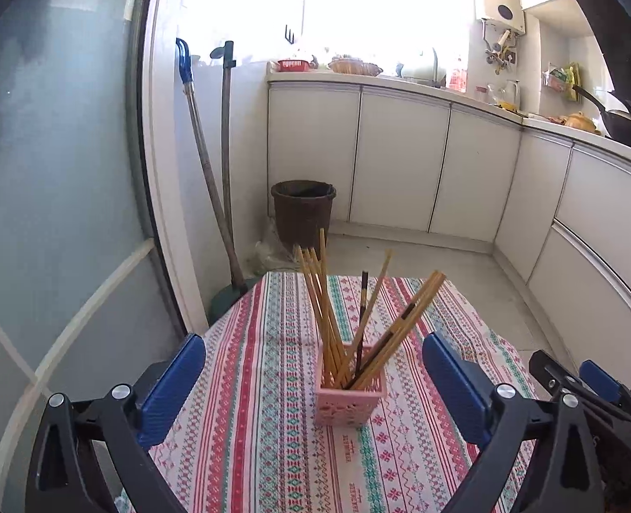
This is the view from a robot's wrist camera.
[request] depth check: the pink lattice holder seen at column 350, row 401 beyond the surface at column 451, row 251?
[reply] no
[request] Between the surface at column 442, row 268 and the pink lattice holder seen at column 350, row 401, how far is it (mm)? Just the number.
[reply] 1041
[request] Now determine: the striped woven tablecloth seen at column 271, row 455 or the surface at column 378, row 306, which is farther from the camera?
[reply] surface at column 378, row 306
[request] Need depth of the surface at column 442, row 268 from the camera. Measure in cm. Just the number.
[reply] 113.4
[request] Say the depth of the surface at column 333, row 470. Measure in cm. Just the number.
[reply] 24.6
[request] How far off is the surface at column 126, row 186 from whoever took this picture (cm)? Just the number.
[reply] 27.1
